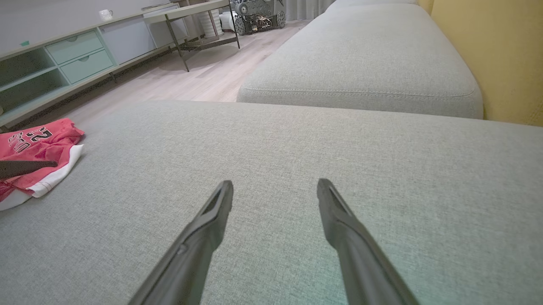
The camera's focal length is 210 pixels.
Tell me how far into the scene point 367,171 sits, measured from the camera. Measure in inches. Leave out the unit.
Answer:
7.8
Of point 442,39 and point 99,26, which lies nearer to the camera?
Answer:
point 442,39
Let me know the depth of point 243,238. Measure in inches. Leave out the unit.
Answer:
6.6
